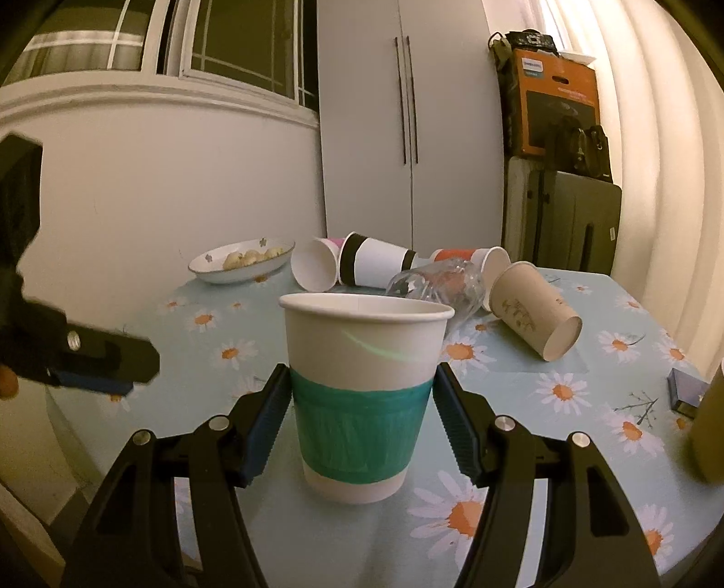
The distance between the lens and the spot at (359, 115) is 132 cm.
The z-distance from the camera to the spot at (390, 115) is 128 cm.
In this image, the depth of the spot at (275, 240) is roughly 55 cm.
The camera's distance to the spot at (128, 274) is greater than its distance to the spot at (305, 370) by 43 cm.
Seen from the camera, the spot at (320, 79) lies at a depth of 126 cm.
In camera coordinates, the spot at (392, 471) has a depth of 11 cm.
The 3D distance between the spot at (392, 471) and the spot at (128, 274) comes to 74 cm.
